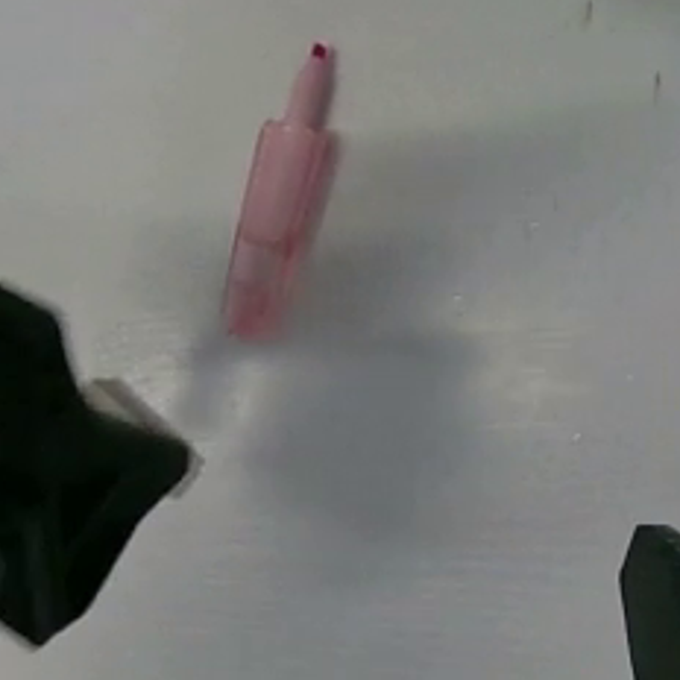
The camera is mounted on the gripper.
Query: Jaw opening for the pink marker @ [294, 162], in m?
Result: ~0.030m
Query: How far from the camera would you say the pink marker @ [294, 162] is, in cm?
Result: ~43.1cm
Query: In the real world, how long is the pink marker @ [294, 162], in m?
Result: ~0.114m
